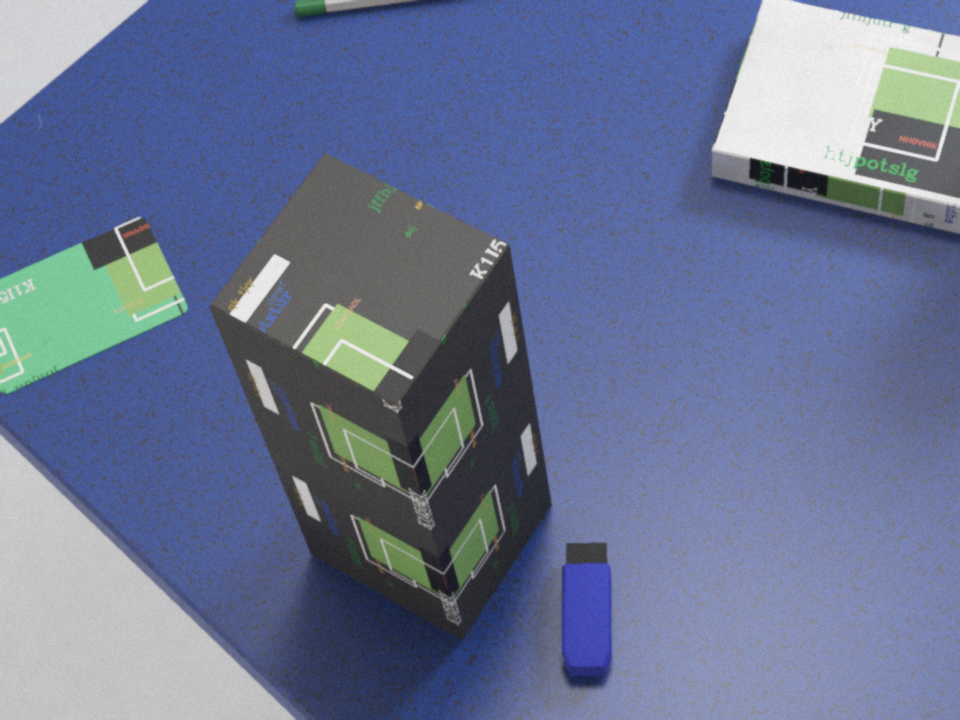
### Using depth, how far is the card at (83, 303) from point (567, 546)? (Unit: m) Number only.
0.242

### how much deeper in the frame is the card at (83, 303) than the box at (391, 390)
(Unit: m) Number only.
0.266

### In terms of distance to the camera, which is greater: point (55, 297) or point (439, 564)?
point (55, 297)

